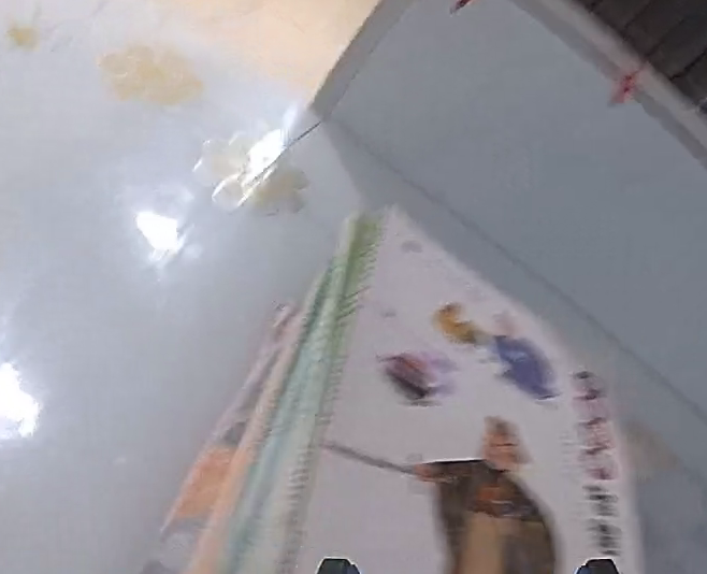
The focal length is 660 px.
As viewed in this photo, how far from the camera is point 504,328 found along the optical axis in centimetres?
32.1

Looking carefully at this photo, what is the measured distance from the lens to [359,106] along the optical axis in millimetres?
496

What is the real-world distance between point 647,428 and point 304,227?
0.299 metres

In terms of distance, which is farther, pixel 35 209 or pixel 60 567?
pixel 35 209

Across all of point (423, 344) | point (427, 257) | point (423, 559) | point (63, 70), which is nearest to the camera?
point (423, 559)

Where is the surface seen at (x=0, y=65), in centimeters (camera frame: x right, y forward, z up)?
(-22.8, 36.7, 14.9)

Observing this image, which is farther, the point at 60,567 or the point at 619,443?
the point at 619,443

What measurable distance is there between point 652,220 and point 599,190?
0.047 meters

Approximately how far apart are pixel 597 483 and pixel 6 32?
45.8 centimetres

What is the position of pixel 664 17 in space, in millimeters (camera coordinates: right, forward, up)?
(202, 396, 195)

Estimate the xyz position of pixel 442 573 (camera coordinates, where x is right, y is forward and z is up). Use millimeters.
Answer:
(28, 203, -94)

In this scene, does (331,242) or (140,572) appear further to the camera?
(331,242)

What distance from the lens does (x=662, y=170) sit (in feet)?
1.442

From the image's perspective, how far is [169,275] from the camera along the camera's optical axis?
1.081 feet

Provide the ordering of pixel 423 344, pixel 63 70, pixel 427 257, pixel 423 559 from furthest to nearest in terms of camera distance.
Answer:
1. pixel 63 70
2. pixel 427 257
3. pixel 423 344
4. pixel 423 559

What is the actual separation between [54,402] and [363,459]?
133mm

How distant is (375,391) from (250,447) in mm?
64

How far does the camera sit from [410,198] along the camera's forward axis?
500 mm

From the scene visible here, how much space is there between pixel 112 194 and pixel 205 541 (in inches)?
7.82

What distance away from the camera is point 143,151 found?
1.252 ft

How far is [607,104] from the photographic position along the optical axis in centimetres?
43.0

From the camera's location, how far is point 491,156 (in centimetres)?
48.2

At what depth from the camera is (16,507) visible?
0.700 feet
